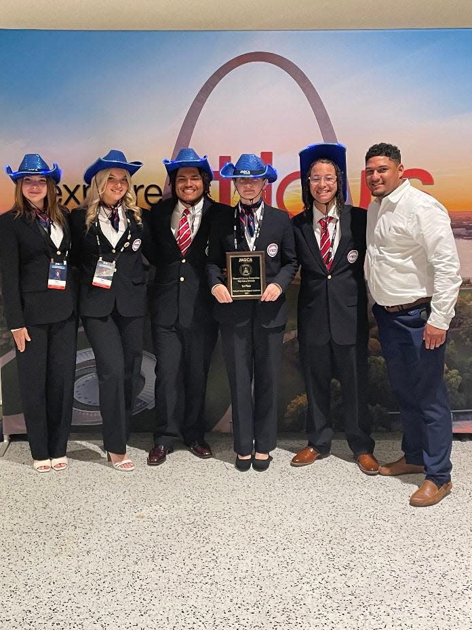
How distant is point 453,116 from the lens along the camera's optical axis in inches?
155

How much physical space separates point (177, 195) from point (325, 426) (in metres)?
1.65

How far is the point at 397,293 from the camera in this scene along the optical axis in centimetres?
340

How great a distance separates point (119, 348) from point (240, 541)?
133 cm

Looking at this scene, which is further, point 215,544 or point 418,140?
point 418,140

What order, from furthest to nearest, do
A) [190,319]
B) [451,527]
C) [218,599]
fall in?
[190,319] > [451,527] > [218,599]

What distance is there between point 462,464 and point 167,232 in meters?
2.27

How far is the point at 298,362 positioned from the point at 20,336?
176cm

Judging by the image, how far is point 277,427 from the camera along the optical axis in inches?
162

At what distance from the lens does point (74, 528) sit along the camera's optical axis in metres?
3.15

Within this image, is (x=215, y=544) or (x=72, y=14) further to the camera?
(x=72, y=14)

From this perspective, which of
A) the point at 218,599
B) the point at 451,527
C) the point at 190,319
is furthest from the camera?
the point at 190,319

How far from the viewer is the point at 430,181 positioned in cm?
401

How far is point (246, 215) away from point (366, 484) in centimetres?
167

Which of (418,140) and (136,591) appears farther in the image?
(418,140)

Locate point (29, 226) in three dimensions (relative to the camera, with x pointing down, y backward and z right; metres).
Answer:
(-0.49, -3.55, -1.16)

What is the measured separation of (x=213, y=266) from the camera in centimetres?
365

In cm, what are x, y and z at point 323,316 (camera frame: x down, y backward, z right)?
(1, -364, 50)

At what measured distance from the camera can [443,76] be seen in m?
3.91

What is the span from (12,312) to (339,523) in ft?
6.91

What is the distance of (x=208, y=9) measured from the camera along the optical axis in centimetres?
400

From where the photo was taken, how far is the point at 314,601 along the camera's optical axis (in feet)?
8.53

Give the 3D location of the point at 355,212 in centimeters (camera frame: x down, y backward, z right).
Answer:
(-59, -367, 69)
